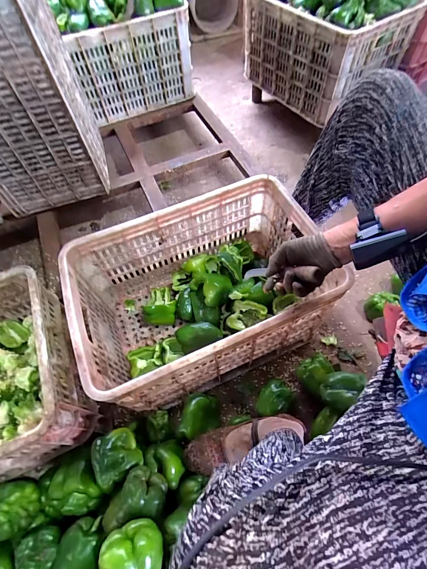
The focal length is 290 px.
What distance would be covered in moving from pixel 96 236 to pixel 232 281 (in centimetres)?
35.1

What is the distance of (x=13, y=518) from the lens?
0.515 meters

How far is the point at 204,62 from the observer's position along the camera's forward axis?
4.738 feet

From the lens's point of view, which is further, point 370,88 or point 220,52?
point 220,52

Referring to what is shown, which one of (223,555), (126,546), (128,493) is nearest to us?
(223,555)

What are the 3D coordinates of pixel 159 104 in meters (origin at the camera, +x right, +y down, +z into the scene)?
(-0.206, -0.686, 1.107)

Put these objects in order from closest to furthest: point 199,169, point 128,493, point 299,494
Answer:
1. point 299,494
2. point 128,493
3. point 199,169

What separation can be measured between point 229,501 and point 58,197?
882 millimetres

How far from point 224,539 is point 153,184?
2.959 feet

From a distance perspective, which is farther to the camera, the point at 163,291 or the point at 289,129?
the point at 289,129

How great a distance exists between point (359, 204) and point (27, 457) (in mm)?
755

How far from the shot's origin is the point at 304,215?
2.075 ft

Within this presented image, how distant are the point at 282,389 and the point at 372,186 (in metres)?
0.449

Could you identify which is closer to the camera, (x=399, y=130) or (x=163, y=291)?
(x=399, y=130)

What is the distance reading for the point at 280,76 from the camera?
3.585 feet

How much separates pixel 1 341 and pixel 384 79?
2.860 feet

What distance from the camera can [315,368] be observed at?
0.658 m

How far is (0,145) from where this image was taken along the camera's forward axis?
69.8 centimetres

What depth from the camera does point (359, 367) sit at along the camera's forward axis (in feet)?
2.411

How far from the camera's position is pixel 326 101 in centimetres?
96.1

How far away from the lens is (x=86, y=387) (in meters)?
0.467

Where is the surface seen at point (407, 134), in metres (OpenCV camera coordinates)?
(0.282, -0.218, 0.423)

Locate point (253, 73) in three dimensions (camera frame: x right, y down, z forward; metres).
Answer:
(0.164, -0.859, 1.182)
